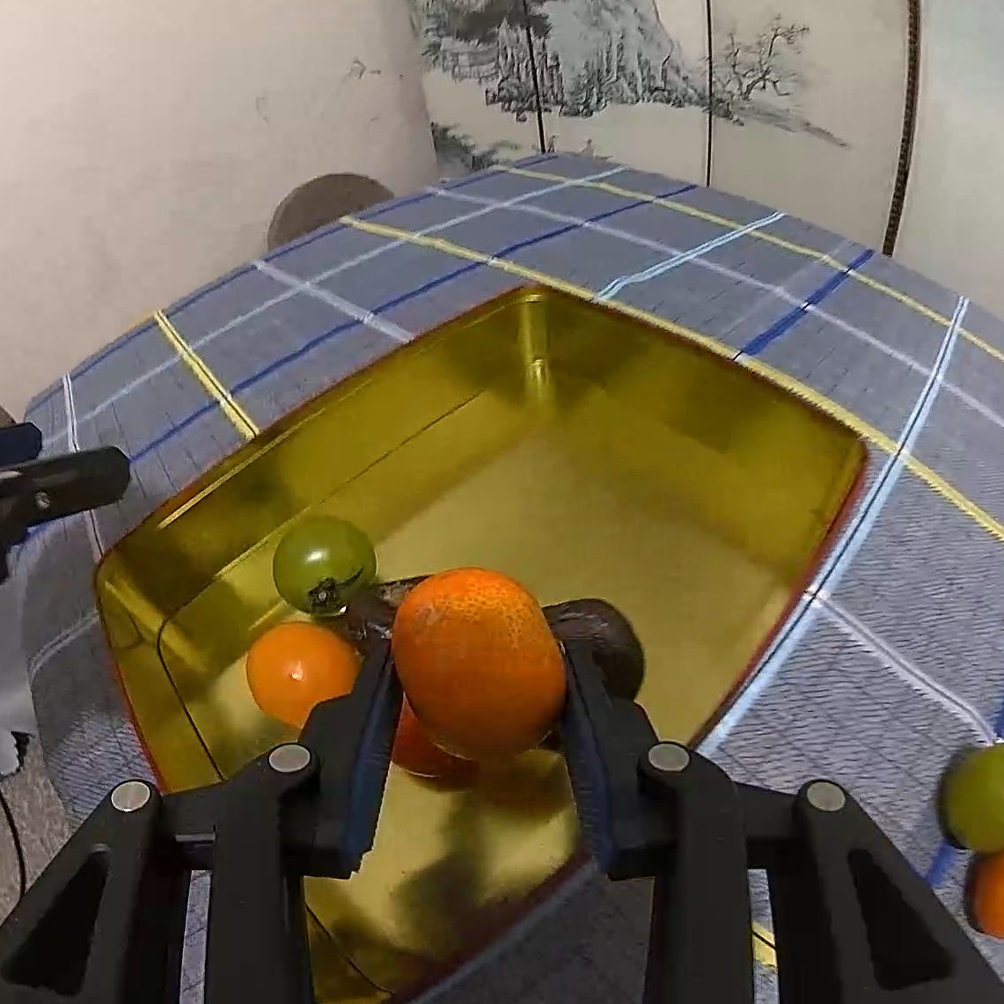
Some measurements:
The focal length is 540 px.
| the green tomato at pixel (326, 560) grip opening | 3.6 centimetres |
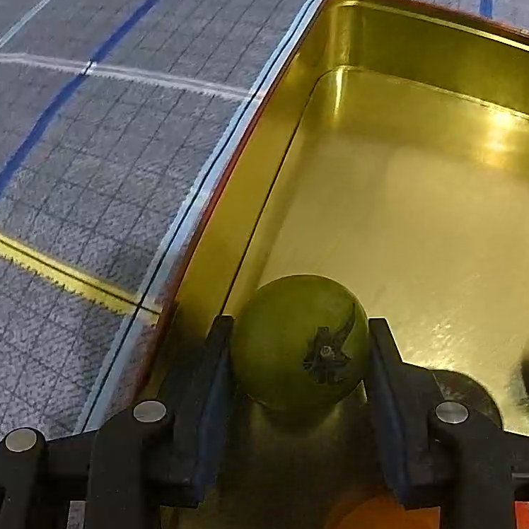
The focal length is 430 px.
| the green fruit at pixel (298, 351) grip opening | 3.3 centimetres |
